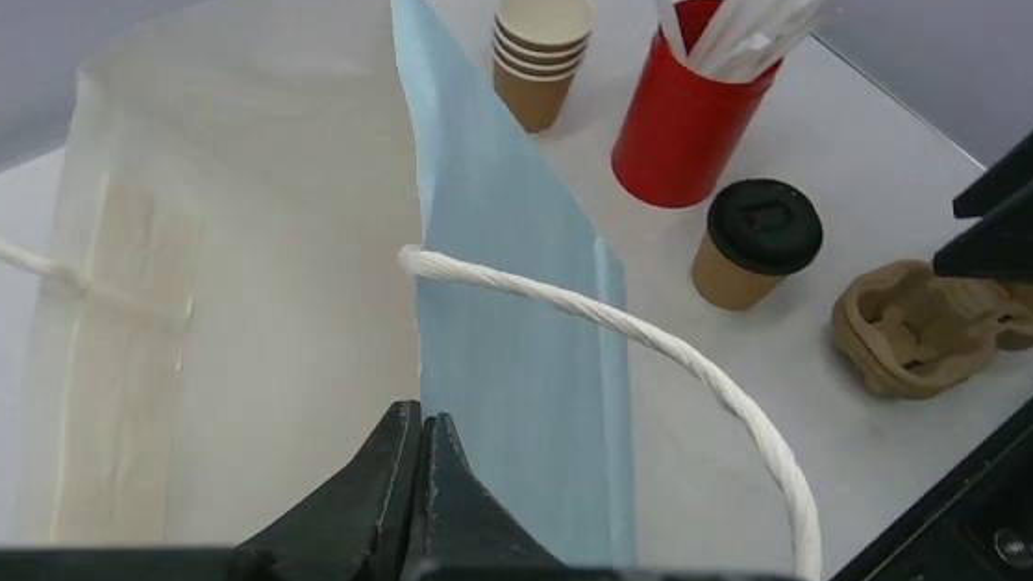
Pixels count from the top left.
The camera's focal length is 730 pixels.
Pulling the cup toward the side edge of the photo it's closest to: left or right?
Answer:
right
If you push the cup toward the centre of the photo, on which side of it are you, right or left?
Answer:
right
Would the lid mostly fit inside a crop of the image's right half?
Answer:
yes
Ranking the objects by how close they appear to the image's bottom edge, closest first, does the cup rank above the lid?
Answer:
no
